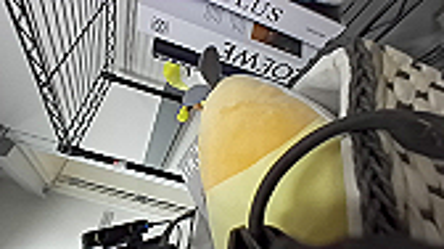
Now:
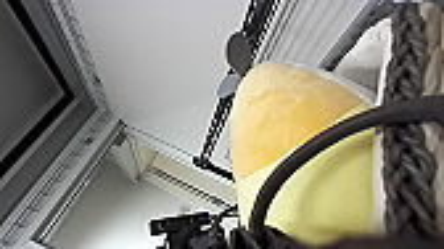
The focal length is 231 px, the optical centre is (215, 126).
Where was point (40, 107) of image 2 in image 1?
out of view
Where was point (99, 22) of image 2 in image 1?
out of view
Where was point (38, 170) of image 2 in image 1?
out of view
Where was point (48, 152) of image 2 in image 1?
out of view
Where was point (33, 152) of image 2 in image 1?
out of view
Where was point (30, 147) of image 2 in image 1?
out of view
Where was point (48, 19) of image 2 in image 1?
out of view
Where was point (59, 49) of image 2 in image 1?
out of view
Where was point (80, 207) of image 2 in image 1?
out of view
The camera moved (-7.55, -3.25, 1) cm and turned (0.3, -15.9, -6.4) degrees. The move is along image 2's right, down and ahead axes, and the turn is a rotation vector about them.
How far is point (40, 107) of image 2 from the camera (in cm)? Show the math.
Match in image 1: out of view, so can't triangulate
Estimated depth ~ 159.9 cm
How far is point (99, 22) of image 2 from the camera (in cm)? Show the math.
Match in image 1: out of view, so can't triangulate
Estimated depth ~ 97.9 cm
